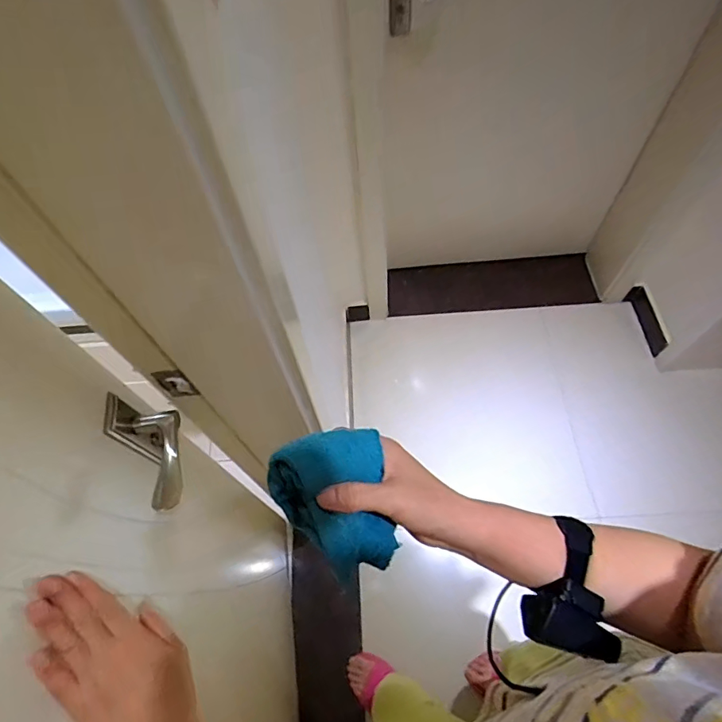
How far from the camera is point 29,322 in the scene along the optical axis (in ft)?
1.36

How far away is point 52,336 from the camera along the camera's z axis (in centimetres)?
43.9

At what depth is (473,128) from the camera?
1536 millimetres

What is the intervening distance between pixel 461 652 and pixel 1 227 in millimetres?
1313

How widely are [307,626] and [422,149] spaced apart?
1.59m

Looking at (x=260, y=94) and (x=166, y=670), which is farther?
(x=260, y=94)

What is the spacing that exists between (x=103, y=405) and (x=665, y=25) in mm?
1356

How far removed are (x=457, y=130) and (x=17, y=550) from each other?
161.1 centimetres

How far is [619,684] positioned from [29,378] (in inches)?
19.91

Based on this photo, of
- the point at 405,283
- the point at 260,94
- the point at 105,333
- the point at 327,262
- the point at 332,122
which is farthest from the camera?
the point at 405,283

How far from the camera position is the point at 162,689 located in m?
0.38

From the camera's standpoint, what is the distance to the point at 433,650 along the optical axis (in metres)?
1.24

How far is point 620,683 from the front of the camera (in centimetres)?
25.2

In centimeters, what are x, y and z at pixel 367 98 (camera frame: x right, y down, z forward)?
(1.5, -58.3, 103.1)

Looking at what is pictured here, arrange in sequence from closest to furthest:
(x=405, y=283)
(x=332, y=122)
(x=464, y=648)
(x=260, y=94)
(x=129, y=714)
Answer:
(x=129, y=714), (x=260, y=94), (x=332, y=122), (x=464, y=648), (x=405, y=283)

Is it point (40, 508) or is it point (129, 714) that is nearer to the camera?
point (129, 714)

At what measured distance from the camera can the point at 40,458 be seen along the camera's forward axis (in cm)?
44.8

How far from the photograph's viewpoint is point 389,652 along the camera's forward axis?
4.240ft

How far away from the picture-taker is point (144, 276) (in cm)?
44.8

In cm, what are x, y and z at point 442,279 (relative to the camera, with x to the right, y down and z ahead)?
(34.1, -34.1, 194.4)

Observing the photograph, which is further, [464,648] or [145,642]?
[464,648]

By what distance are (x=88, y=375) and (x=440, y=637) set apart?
3.752 ft

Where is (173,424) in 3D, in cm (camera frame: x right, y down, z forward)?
(-21.8, 7.4, 54.2)
